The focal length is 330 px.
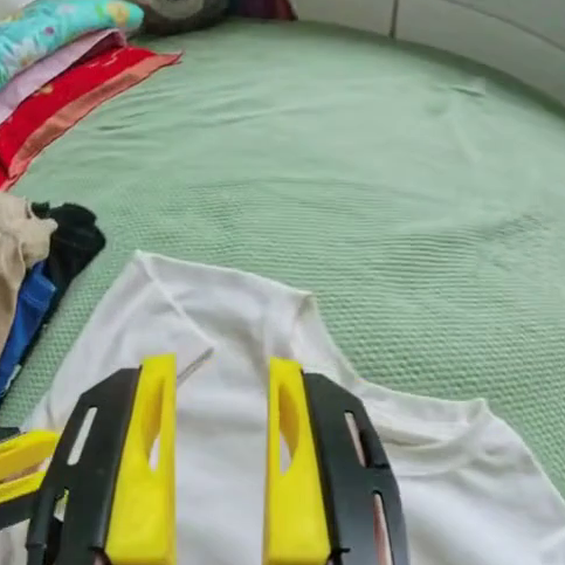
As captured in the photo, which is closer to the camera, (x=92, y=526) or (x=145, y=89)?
(x=92, y=526)

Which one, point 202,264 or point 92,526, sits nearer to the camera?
point 92,526

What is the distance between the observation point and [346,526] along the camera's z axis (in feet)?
0.184

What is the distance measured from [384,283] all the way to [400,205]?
12.8 cm

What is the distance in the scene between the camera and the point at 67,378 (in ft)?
0.778

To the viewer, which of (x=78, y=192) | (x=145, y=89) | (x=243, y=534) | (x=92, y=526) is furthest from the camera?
(x=145, y=89)

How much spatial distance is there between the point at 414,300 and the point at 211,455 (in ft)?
0.735

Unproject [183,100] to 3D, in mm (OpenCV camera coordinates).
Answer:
(-182, -380, 614)

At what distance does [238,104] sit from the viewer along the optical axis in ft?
1.877

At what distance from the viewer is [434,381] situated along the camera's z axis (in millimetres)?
247

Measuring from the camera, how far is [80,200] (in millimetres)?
420

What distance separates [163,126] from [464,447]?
619 millimetres

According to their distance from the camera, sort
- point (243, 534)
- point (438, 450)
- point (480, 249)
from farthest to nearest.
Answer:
1. point (480, 249)
2. point (438, 450)
3. point (243, 534)

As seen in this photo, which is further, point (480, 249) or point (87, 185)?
point (87, 185)

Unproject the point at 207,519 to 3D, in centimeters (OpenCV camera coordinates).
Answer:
(-4.9, 16.4, 18.3)

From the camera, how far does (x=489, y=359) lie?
0.853 ft

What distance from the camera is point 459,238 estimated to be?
35.4 centimetres

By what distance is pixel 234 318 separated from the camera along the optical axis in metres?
0.279

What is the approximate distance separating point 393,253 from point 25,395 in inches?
15.41

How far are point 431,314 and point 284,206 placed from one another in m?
0.193

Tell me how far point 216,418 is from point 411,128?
1.776 feet

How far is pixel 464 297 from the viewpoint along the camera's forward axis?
30.1 cm

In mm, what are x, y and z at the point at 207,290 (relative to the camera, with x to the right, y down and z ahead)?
(-68, 6, 296)
